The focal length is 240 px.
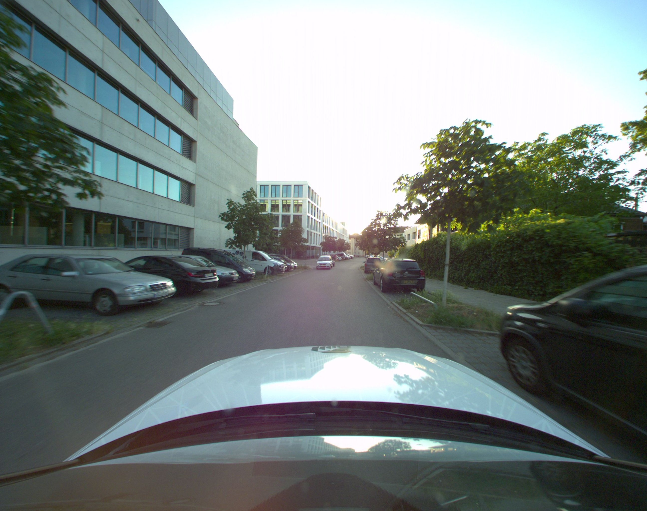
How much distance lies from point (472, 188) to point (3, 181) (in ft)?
28.4

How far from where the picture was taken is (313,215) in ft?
198

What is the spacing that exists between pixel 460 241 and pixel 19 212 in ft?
50.8

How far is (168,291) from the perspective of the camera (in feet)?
23.0

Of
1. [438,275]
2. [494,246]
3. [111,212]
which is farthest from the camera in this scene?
[438,275]

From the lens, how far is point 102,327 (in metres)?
4.83

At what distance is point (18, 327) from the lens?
456 centimetres

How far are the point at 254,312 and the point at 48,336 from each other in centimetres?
377

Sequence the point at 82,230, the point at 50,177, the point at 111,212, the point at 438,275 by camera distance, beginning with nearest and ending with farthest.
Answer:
the point at 50,177
the point at 111,212
the point at 438,275
the point at 82,230

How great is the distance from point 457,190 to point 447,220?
100 centimetres

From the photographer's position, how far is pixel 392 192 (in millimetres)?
7635

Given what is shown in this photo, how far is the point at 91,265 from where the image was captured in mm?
7157

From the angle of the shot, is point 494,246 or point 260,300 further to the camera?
point 494,246

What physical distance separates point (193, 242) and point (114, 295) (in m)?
14.8

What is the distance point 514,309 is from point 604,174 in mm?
16306

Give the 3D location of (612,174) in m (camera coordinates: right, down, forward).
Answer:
(14.40, -3.96, 12.24)

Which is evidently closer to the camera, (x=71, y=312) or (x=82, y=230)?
(x=71, y=312)

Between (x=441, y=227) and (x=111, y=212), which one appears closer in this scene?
(x=441, y=227)

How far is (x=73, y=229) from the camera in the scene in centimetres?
1633

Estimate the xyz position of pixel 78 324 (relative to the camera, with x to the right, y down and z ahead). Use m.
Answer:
(-4.42, 1.24, 4.28)

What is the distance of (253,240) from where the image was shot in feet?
55.8

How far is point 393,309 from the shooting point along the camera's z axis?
693cm

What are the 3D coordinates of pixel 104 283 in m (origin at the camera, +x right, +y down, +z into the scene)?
(-5.52, 0.71, 5.97)
